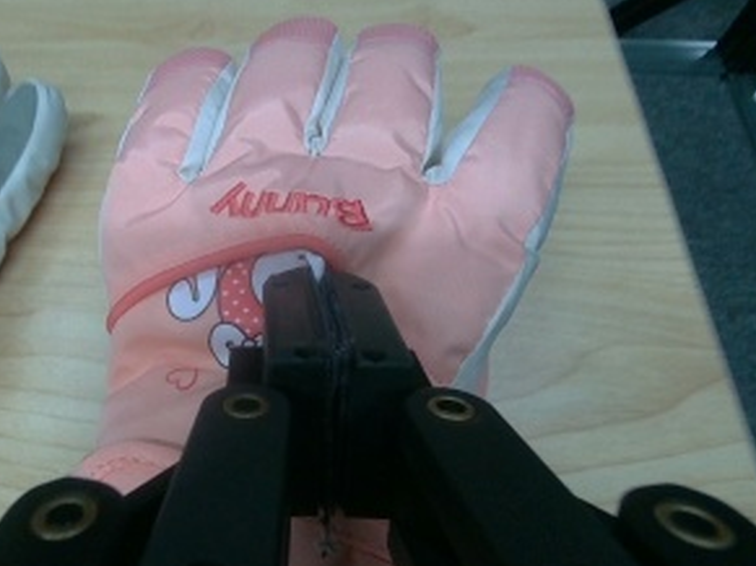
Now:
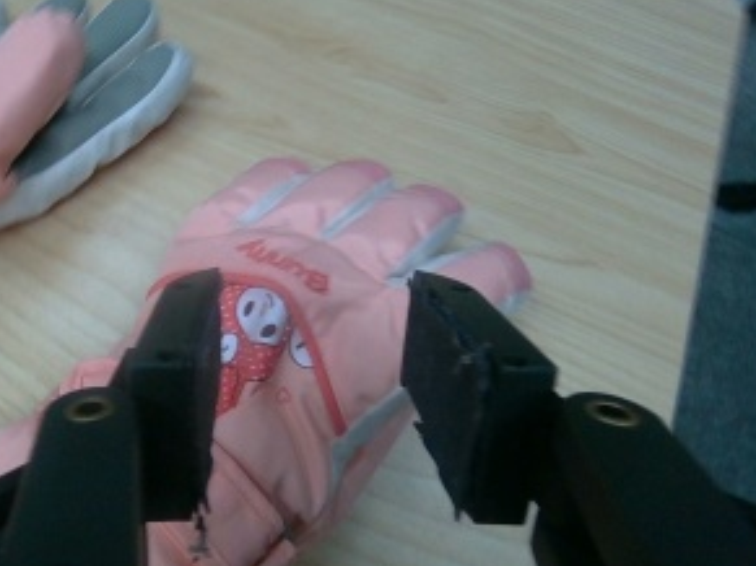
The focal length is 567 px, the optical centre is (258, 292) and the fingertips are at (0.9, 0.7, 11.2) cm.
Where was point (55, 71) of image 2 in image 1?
out of view
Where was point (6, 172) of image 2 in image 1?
out of view
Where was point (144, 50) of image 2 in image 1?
[3, 100]
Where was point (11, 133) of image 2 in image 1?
out of view
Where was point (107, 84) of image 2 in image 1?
out of view
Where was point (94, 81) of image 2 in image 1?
out of view
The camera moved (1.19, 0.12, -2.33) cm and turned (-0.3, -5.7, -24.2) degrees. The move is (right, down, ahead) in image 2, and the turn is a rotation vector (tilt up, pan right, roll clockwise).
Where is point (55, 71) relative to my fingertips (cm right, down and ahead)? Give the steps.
Match in image 1: out of view, so can't triangulate
Depth by eye ≈ 20.6 cm
Right of the camera = (x - centre x) · depth / focal length = (55 - 258) · 20.6 / 567 = -7.4 cm
Down from the camera = (y - centre y) · depth / focal length = (71 - 292) · 20.6 / 567 = -8.0 cm
From the fingertips = (right, down, depth) - fingertips = (-7.4, -8.0, 20.6) - (0.9, 0.7, 11.2) = (-8.3, -8.7, 9.4) cm
Would closing now pinch that exact spot? no
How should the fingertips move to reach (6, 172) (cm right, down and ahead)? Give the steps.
Match in image 1: out of view, so can't triangulate
Depth by eye ≈ 20.4 cm
Right of the camera = (x - centre x) · depth / focal length = (6 - 258) · 20.4 / 567 = -9.1 cm
Down from the camera = (y - centre y) · depth / focal length = (172 - 292) · 20.4 / 567 = -4.3 cm
From the fingertips = (right, down, depth) - fingertips = (-9.1, -4.3, 20.4) - (0.9, 0.7, 11.2) = (-10.0, -5.0, 9.2) cm
Would closing now pinch that exact spot? no
